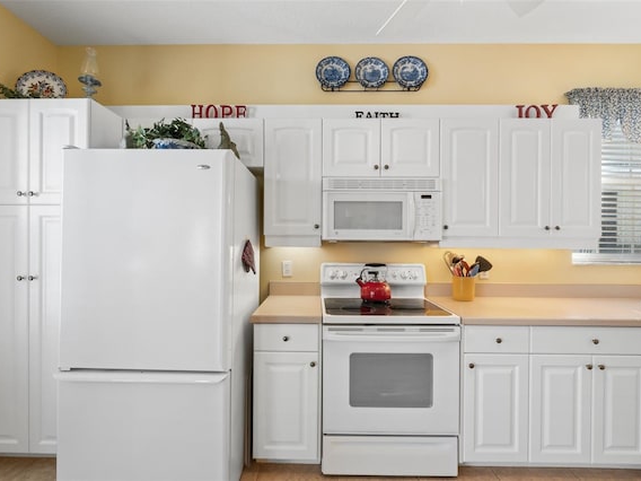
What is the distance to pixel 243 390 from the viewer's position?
2301 millimetres

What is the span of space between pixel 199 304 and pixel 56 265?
1029 mm

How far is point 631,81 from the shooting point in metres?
3.03

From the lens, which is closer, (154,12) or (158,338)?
(158,338)

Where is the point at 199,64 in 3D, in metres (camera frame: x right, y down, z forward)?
(-0.90, -1.31, 3.06)

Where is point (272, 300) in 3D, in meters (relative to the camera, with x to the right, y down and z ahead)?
(-0.32, 0.41, 2.78)

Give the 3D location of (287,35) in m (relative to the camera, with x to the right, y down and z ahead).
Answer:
(-0.24, -1.46, 2.93)

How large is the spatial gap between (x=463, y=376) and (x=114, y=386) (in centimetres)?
179

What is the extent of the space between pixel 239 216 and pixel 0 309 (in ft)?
4.84

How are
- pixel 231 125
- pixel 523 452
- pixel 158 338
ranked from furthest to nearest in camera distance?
pixel 231 125, pixel 523 452, pixel 158 338

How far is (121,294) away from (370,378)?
1.36 meters

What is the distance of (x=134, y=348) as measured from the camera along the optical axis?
75.0 inches

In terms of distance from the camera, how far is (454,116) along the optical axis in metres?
2.93

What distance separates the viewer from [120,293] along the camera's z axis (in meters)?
1.90

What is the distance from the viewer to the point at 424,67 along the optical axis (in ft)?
9.83

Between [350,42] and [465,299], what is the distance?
201 centimetres

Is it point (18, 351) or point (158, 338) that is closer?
point (158, 338)

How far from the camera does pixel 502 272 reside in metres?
3.02

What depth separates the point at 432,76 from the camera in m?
3.05

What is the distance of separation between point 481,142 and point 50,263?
270 centimetres

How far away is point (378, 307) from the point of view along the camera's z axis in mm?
2554

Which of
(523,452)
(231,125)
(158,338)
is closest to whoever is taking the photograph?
(158,338)

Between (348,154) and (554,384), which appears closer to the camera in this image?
(554,384)
